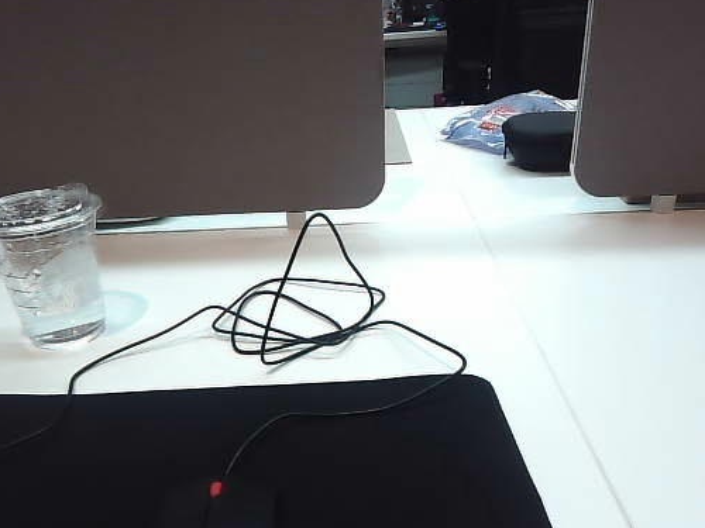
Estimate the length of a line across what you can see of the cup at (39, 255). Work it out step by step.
Actual size ≈ 12.3 cm
Opposite edges: (29, 192), (55, 348)
Size in the image = √((55 - 29)² + (348 - 192)²) = 158 px
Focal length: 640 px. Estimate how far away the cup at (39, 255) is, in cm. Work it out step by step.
Depth = focal length · actual size / size in the image = 640 · 12.3 / 158 = 49.8 cm
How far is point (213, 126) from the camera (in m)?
0.67
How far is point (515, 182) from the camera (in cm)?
83.6
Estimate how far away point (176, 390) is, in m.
0.43
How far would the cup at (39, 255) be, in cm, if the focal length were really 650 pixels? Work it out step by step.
Depth = focal length · actual size / size in the image = 650 · 12.3 / 158 = 50.6 cm
